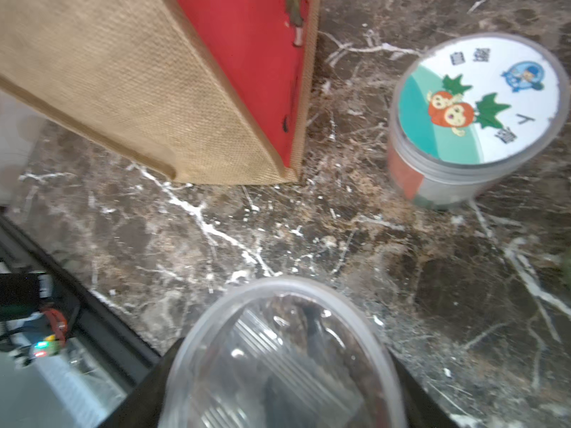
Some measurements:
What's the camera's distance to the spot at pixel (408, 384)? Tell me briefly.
Measured from the camera, the spot at pixel (408, 384) is 2.7 in away.
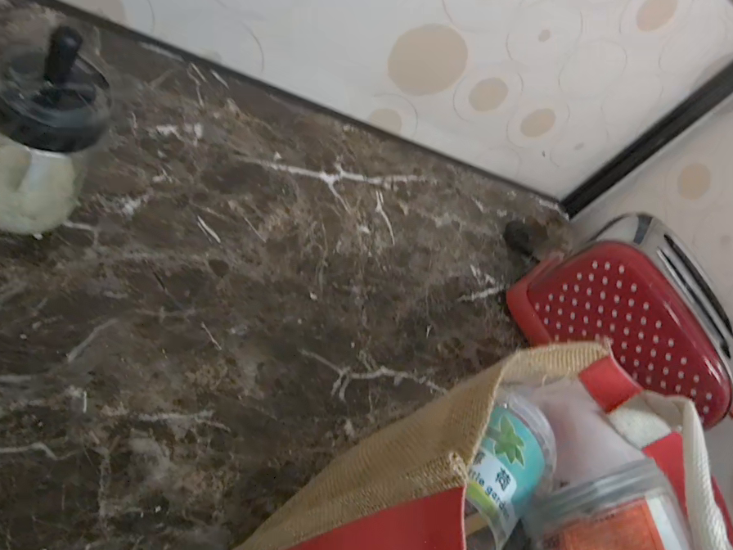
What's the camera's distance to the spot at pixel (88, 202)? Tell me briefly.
Measured from the camera, the spot at pixel (88, 202) is 18.8 in away.
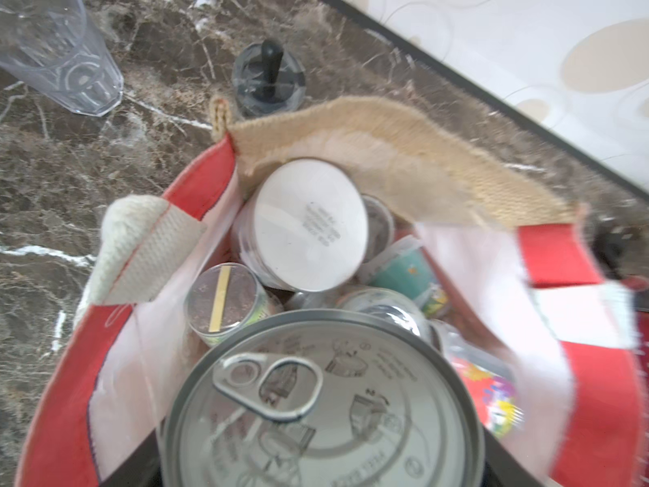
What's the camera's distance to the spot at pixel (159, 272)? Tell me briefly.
Measured from the camera, the spot at pixel (159, 272) is 4.1 in away.
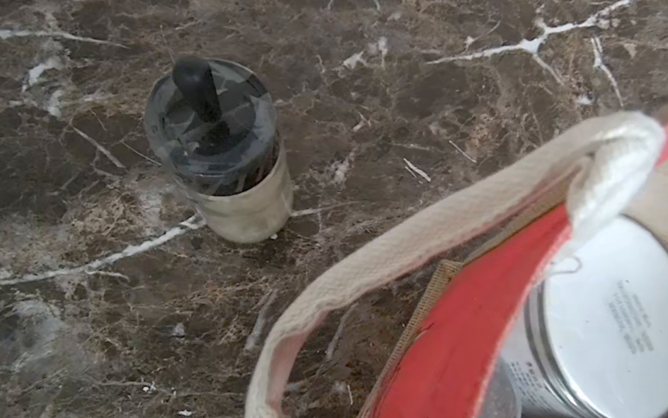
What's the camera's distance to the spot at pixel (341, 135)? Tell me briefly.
Measured from the camera, the spot at pixel (341, 135) is 15.1 in away.
